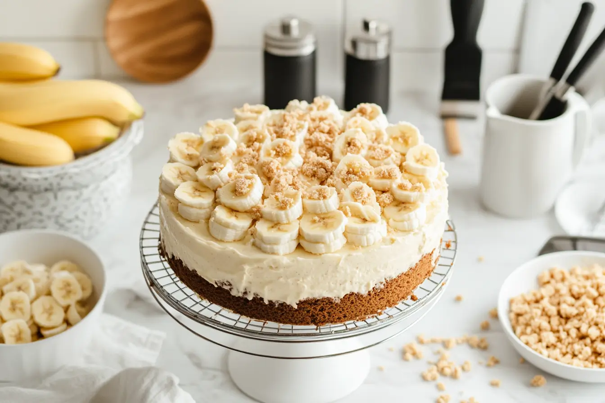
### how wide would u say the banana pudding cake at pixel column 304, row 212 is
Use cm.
22.1

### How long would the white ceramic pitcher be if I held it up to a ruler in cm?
13.5

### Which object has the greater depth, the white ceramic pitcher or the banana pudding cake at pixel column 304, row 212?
white ceramic pitcher

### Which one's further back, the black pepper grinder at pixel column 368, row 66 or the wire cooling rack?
black pepper grinder

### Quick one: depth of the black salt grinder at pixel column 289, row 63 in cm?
118.8

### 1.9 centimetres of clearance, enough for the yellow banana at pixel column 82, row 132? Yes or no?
No.

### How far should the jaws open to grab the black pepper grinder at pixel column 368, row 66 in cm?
4.6

